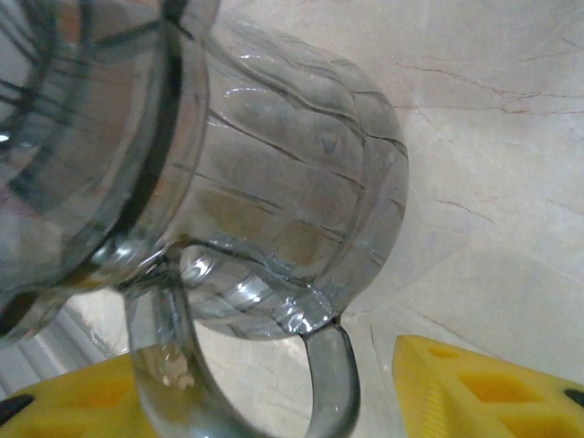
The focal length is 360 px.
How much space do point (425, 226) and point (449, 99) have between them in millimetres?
46

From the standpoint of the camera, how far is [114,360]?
0.252 ft

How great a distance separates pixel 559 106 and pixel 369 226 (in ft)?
0.230

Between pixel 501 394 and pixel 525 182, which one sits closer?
pixel 501 394

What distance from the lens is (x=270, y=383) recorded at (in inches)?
5.51

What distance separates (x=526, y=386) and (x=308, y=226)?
0.172ft

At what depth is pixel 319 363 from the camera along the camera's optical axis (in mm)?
115

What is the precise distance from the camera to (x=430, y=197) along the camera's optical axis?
0.401 feet

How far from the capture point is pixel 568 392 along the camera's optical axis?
0.062 meters

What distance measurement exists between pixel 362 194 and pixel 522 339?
0.210ft

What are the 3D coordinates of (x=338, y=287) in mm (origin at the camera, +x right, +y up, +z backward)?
(14, -19, -103)

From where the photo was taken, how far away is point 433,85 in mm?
128

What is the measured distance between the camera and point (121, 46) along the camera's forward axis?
0.051m

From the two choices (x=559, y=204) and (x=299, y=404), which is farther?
(x=299, y=404)

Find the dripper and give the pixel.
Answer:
[292, 182]

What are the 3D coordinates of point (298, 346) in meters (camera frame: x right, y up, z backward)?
(0.004, -0.048, -0.136)

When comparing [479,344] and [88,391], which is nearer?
[88,391]

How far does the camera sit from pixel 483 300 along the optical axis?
0.110m
